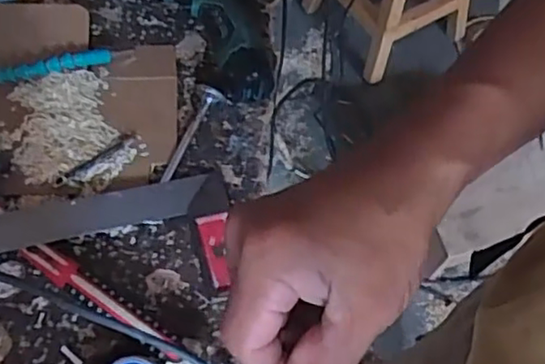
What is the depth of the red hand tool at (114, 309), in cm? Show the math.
Opposite edges: (35, 246), (159, 339)
Actual size across the view ≈ 13.3 cm
Size in the image = sqrt((159 - 35)^2 + (339 - 246)^2) = 155 px
Focal length ≈ 640 px
Depth = focal length * actual size / size in the image = 640 * 13.3 / 155 = 54.9 cm
